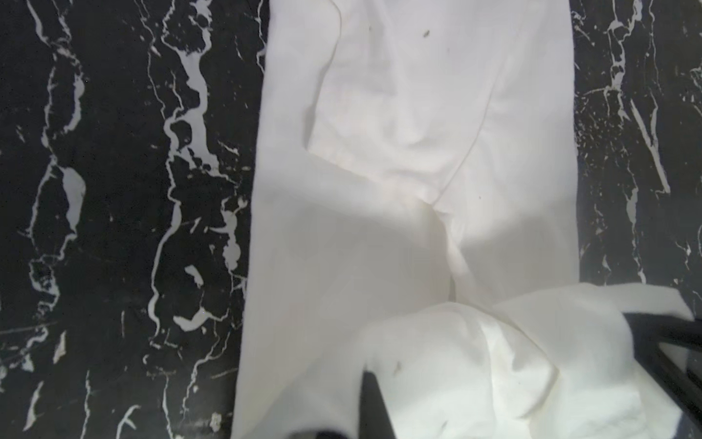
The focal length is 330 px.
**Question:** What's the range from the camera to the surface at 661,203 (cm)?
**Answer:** Approximately 26.3 cm

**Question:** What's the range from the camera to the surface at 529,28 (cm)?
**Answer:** Approximately 22.9 cm

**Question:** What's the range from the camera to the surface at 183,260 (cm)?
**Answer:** Approximately 16.5 cm

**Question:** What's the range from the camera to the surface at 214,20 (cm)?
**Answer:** Approximately 17.4 cm

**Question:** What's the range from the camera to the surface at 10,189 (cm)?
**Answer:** Approximately 14.7 cm

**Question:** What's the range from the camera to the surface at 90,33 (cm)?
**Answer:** Approximately 15.8 cm

